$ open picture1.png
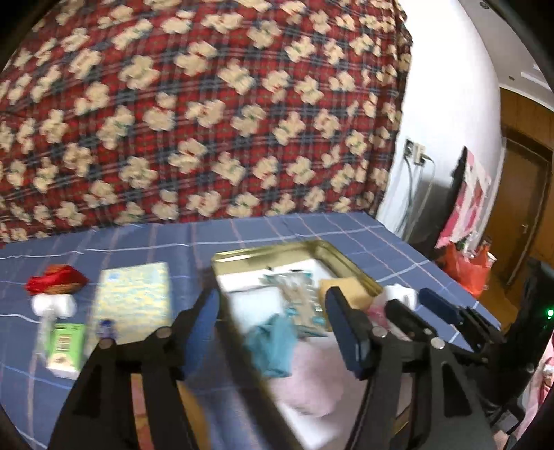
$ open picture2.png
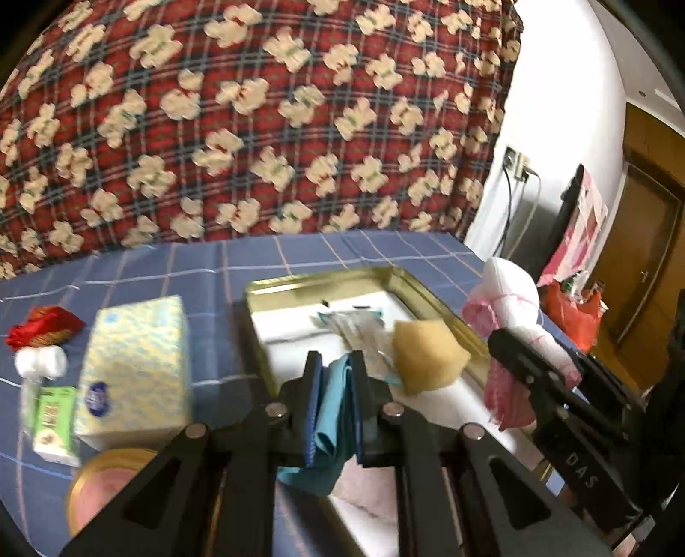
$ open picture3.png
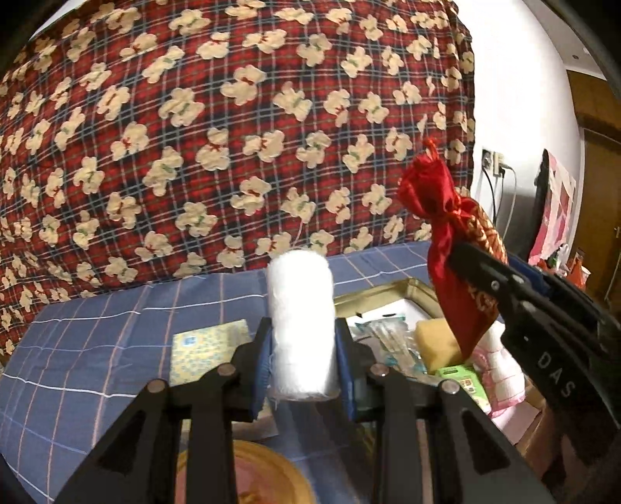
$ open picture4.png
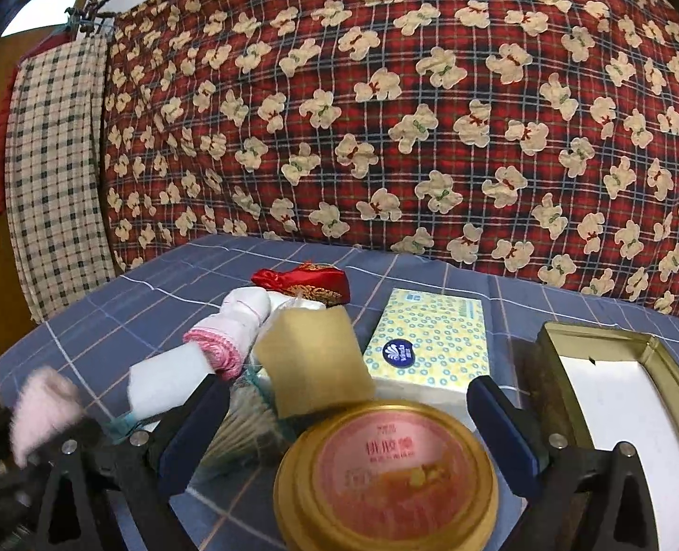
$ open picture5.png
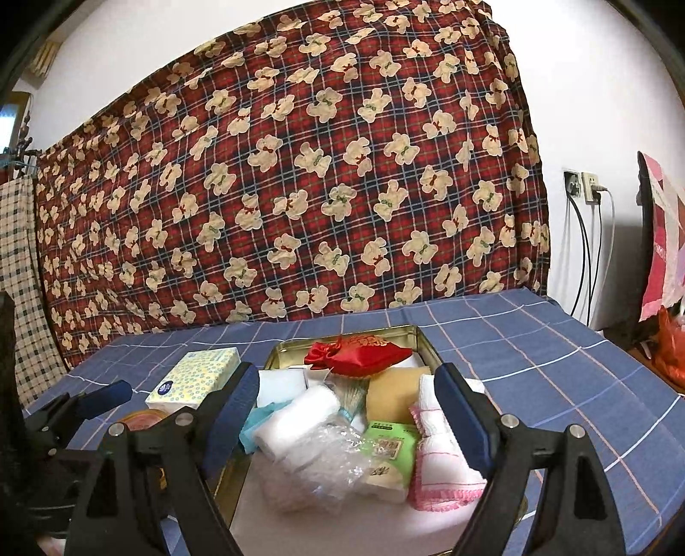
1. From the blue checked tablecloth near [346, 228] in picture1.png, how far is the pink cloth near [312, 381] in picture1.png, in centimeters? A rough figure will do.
~45 centimetres
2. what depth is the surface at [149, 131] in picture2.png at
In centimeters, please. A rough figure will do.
~24 centimetres
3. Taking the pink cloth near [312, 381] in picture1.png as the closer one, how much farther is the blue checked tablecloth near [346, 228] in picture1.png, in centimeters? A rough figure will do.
~39 centimetres
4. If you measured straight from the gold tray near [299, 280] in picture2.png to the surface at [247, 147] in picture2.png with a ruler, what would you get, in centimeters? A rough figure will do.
~24 centimetres
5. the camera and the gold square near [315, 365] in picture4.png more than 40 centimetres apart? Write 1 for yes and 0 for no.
0
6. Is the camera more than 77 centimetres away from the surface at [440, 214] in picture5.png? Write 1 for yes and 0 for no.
0
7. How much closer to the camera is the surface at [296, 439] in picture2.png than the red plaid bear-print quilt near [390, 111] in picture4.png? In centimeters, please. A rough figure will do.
32 centimetres
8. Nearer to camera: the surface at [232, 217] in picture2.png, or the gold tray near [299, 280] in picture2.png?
the gold tray near [299, 280] in picture2.png
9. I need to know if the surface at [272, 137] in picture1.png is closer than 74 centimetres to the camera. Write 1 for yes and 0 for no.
1
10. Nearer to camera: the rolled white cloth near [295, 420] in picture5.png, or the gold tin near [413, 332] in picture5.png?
the rolled white cloth
